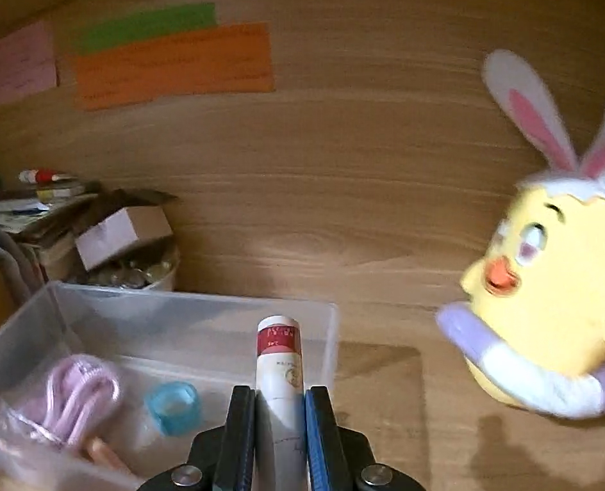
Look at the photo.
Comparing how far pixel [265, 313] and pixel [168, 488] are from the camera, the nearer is pixel [168, 488].
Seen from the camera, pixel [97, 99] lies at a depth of 35.6 cm.
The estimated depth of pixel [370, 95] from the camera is 32.0 cm.
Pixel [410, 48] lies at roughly 29.6 cm from the camera.
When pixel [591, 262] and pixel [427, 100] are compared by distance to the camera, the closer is pixel [591, 262].
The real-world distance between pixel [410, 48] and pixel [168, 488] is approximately 33.8 cm.
